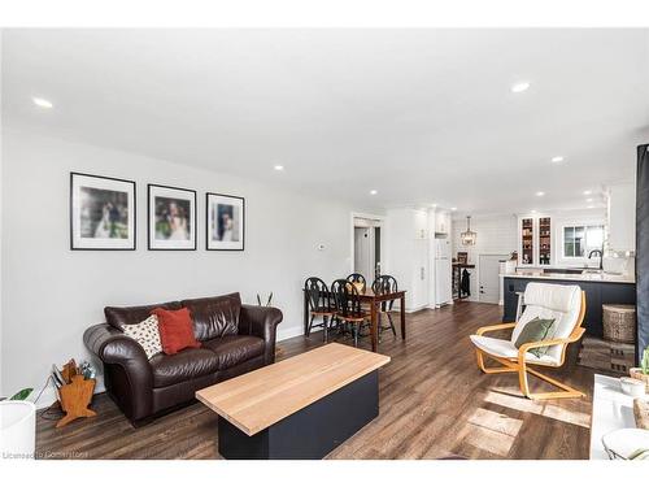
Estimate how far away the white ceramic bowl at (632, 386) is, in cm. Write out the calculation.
Edges: (619, 384), (646, 391)
True size ≈ 15.6 cm
Size in pixels = √((646 - 619)² + (391 - 384)²) = 28 px
Focal length ≈ 300 px
Depth = focal length × true size / size in pixels = 300 × 15.6 / 28 = 167.1 cm
